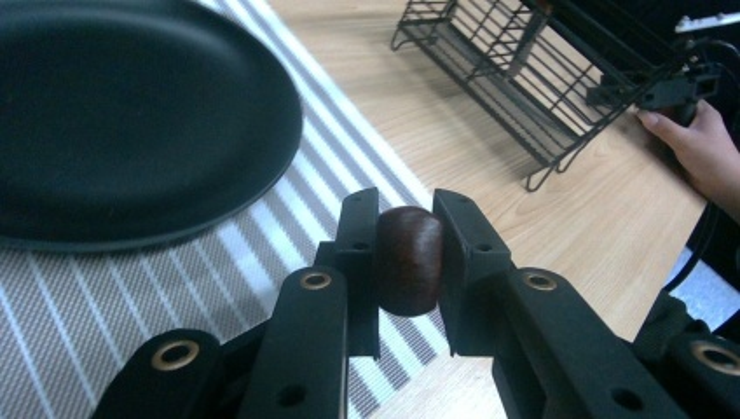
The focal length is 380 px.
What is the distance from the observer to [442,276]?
9.2 cm

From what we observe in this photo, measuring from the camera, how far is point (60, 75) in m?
0.217

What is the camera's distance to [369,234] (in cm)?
8.6

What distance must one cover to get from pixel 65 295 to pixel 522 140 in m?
0.379

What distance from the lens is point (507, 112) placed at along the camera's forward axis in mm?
408

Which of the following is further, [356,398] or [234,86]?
[234,86]

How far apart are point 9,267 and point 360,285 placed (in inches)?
6.92

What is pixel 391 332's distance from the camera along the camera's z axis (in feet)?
0.697

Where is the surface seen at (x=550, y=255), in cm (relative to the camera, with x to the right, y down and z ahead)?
(14.5, 3.7, 30.3)

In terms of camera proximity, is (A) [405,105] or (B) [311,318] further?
(A) [405,105]

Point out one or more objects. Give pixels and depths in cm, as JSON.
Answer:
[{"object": "brown knife handle", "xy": [409, 261], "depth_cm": 8.5}]

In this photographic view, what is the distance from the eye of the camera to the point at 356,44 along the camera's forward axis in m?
0.374

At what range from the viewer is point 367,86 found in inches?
13.43

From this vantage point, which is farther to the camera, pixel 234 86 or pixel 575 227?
pixel 575 227

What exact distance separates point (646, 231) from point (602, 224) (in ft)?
0.201

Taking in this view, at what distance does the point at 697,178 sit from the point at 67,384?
2.050 feet

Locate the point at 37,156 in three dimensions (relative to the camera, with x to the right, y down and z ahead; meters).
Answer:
(-0.166, -0.027, 0.188)

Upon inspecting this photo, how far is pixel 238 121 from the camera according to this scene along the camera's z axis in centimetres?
24.7
